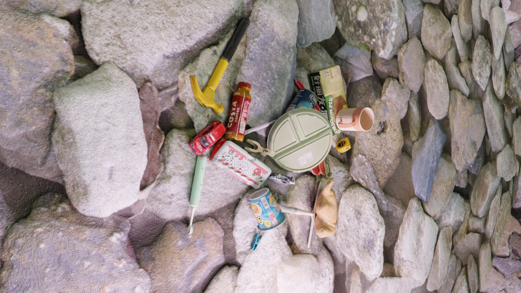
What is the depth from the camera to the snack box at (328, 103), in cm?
135.9
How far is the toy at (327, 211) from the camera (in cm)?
133.5
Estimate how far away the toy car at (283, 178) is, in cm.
123.4
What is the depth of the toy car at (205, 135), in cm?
105.7
